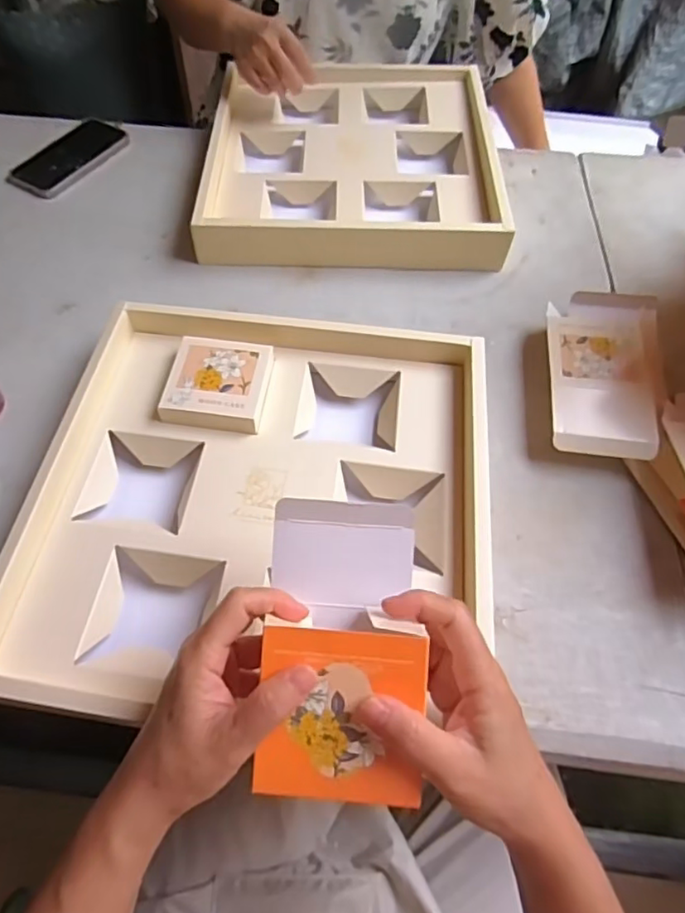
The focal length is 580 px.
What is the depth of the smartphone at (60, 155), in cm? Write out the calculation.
Edges: (22, 190), (118, 126)
Real size across the line of sight ≈ 15.1 cm
Apparent size = √((118 - 22)² + (190 - 126)²) = 115 px
Depth = focal length · real size / apparent size = 580 · 15.1 / 115 = 76.2 cm
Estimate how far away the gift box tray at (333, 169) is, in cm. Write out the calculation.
Edges: (192, 209), (514, 219)
Real size across the line of sight ≈ 40.5 cm
Apparent size = √((514 - 192)² + (219 - 209)²) = 322 px
Depth = focal length · real size / apparent size = 580 · 40.5 / 322 = 73.0 cm
